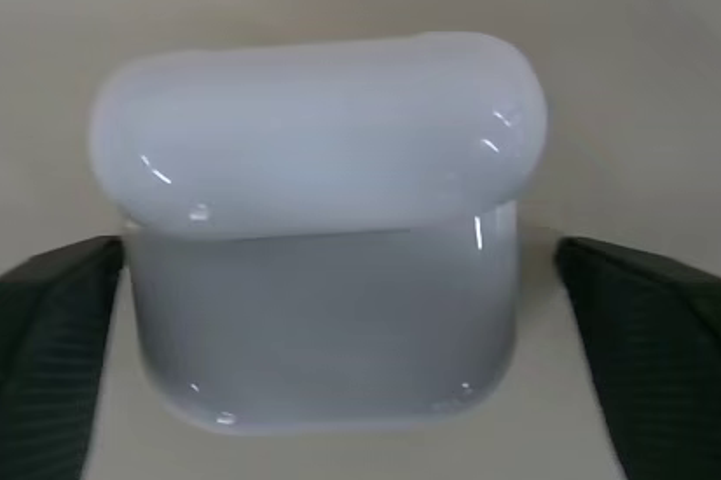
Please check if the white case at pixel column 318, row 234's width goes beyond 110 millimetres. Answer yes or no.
no
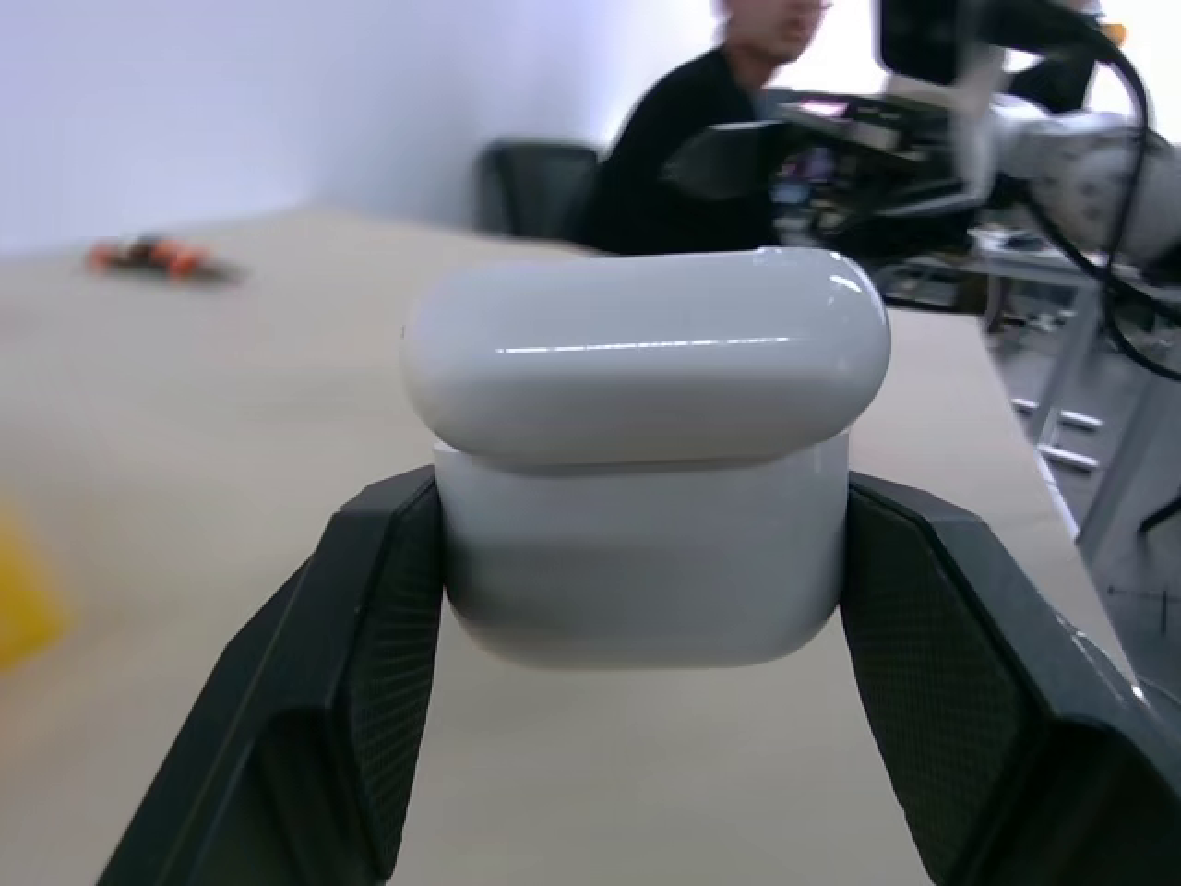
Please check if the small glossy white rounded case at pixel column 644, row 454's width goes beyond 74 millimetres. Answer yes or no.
no
